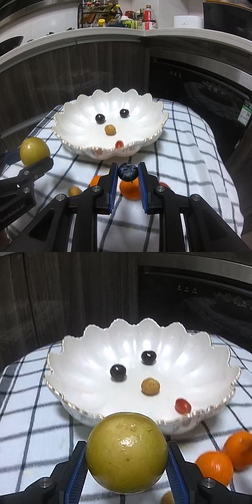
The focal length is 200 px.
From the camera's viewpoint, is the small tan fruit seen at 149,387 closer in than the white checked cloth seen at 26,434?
No
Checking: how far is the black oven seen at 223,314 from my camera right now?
51.9 centimeters
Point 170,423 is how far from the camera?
17.7 centimeters
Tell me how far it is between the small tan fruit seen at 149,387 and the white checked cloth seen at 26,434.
19.0 centimeters
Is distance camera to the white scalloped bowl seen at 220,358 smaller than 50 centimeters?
Yes
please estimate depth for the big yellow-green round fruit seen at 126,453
8.7 centimeters
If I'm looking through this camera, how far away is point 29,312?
47.0 centimeters
